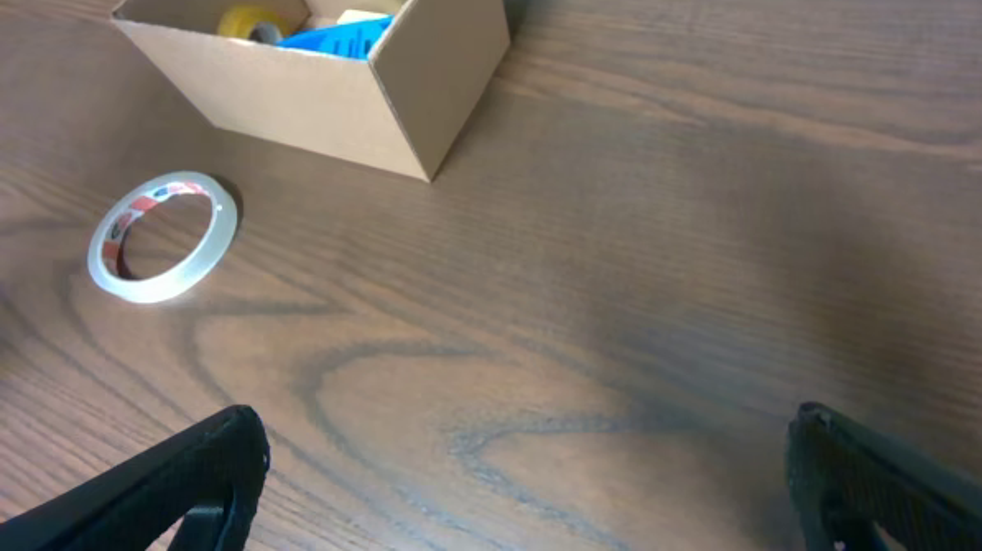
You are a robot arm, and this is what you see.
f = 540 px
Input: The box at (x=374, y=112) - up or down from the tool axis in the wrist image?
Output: Up
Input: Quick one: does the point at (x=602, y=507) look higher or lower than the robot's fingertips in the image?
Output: Lower
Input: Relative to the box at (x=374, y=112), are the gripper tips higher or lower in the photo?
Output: Lower
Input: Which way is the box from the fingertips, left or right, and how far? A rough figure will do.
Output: 3 in to the left
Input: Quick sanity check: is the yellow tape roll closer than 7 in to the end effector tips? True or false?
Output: False
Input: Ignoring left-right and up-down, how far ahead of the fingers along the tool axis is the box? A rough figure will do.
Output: Approx. 9 in
